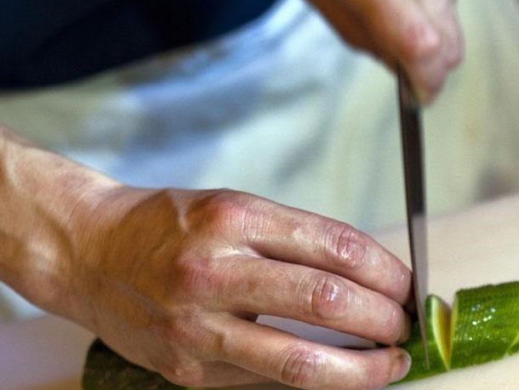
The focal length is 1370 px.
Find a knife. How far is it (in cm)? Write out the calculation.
Pixel: (414, 196)
Edges: (399, 68), (427, 364)
Span in pixels = sqrt((427 - 399)**2 + (364 - 68)**2) = 297 px
Actual span ~ 15.1 cm
Depth = focal length * actual span / span in pixels = 1370 * 15.1 / 297 = 69.7 cm
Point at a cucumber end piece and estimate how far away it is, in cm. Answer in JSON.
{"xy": [130, 388], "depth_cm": 66.2}
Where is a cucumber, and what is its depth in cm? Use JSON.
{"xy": [498, 325], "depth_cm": 64.5}
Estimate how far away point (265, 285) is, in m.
0.60
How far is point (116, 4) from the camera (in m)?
0.87
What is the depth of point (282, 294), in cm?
60.4
